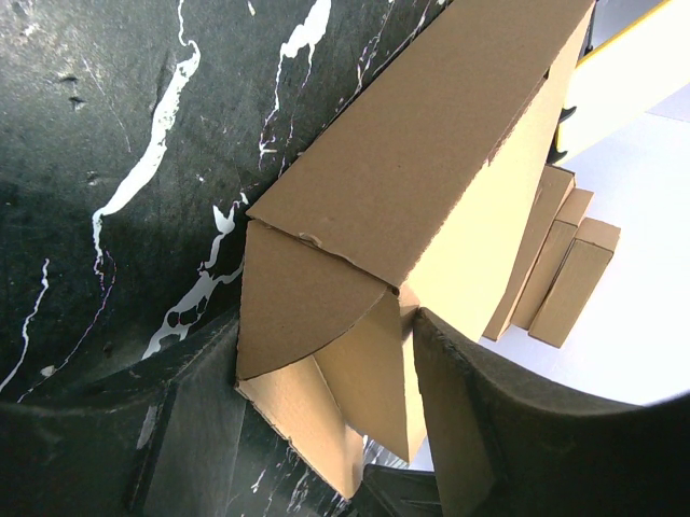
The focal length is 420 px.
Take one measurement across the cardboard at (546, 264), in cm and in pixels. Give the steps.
True size ≈ 22.9 cm
Edges: (518, 325), (582, 190)
Size in the image = √((582 − 518)² + (325 − 190)²) = 149 px
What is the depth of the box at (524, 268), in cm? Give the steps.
True size ≈ 26.0 cm
Edges: (499, 338), (562, 169)
Size in the image = √((562 − 499)² + (338 − 169)²) = 180 px
Depth = focal length × true size ÷ size in the image = 420 × 26.0 ÷ 180 = 60.7 cm
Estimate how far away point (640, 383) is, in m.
0.712
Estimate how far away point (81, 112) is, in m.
0.090
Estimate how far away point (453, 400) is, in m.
0.094
